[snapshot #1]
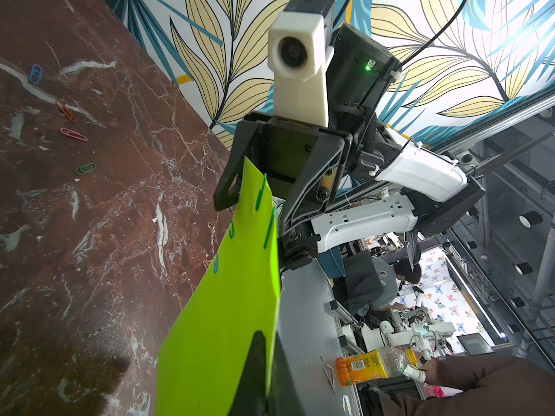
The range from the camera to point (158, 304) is 11 inches.
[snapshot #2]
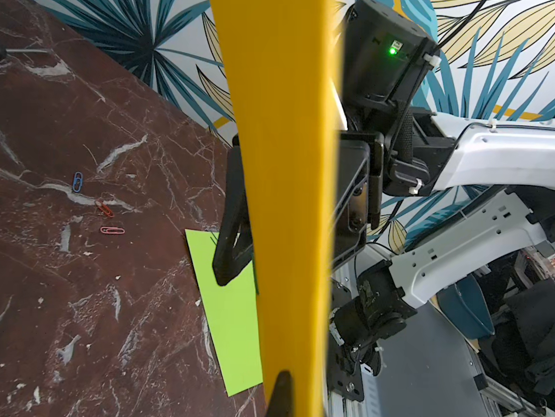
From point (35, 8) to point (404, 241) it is 35 inches.
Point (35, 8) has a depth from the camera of 22 inches.
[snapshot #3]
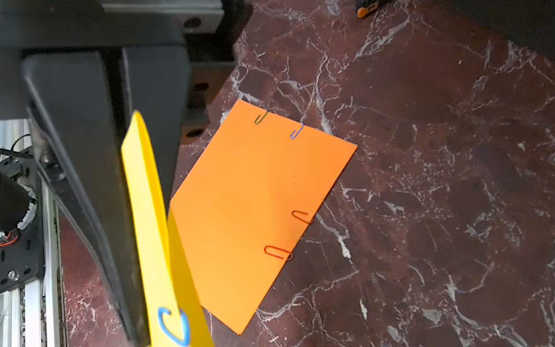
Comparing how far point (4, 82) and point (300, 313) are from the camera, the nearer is point (4, 82).
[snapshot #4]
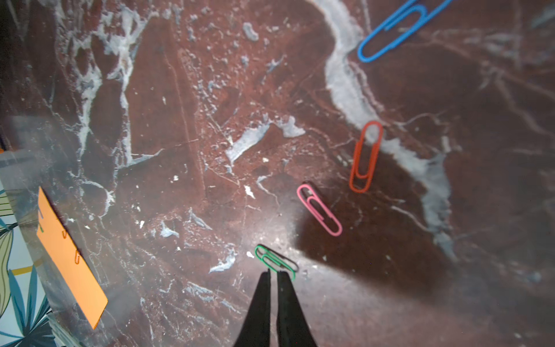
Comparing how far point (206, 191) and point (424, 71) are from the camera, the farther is point (206, 191).
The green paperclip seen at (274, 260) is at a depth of 5 inches.
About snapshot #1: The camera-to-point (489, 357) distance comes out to 34 inches.
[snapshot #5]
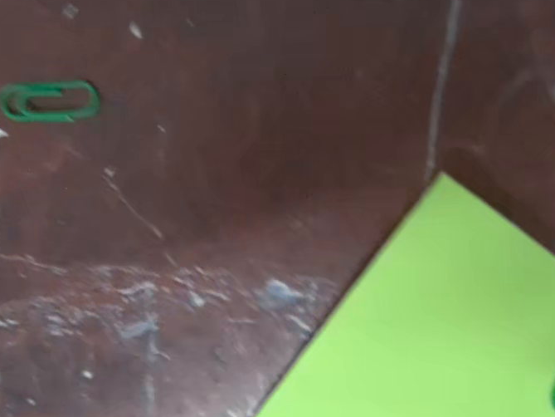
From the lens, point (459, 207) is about 5 inches away.
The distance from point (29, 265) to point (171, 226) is 2 inches.
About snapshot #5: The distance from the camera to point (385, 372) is 5 inches.
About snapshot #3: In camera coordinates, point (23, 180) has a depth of 19 inches.
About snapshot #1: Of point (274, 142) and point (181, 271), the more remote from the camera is point (181, 271).
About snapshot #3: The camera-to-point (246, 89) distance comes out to 19 inches.
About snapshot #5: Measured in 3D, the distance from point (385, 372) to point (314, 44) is 3 inches.
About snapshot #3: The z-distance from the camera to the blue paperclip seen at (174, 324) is 4 inches.
